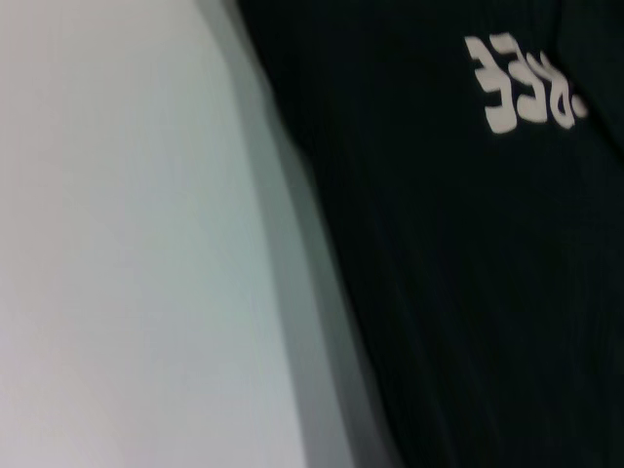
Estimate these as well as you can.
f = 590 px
I want to know how far the point at 201,121 is from the camera. Report lengths in millimetres. Roughly is fine.
Answer: Approximately 195 mm.
From the camera, how far is the point at 190,28 (millimetres)? Roughly is fine.
Answer: It's 203 mm away.
